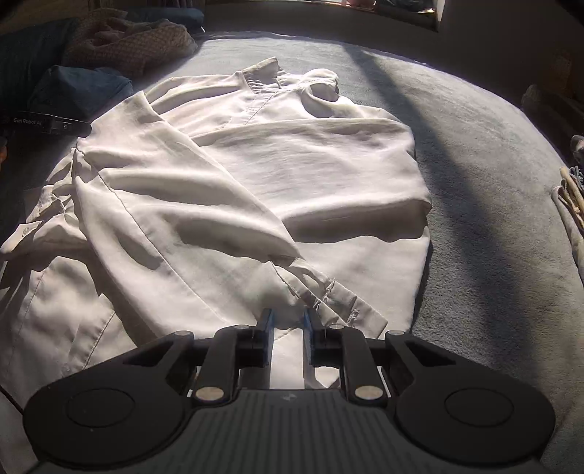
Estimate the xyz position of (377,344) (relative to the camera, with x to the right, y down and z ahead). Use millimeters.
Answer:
(30, 32, 86)

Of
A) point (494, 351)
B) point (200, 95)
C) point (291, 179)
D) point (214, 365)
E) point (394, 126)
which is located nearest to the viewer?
point (214, 365)

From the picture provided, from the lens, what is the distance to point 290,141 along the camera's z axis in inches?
10.31

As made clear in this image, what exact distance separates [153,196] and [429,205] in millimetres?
239

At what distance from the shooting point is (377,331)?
15.9 cm

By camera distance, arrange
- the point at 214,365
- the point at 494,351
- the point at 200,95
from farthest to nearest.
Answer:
the point at 200,95
the point at 494,351
the point at 214,365

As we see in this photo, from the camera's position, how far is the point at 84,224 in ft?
0.653

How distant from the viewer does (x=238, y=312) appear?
16.7 cm

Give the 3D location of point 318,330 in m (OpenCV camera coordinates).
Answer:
(0.011, 0.031, 0.100)

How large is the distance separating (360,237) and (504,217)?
194 millimetres

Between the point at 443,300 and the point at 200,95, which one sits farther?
the point at 200,95

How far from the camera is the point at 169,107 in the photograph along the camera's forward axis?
32.3 centimetres

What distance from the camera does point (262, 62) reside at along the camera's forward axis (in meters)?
0.382

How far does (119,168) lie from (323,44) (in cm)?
73.8

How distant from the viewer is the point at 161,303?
6.58 inches

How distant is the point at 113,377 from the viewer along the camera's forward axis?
5.3 centimetres

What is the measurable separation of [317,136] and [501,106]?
0.700 metres

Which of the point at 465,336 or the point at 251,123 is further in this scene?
the point at 251,123

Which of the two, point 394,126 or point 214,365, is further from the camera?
point 394,126

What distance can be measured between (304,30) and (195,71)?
1.070m

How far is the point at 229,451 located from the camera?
0.038m

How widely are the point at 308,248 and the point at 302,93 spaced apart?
0.846ft

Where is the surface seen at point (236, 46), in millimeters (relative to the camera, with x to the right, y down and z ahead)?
(-152, -580, 609)
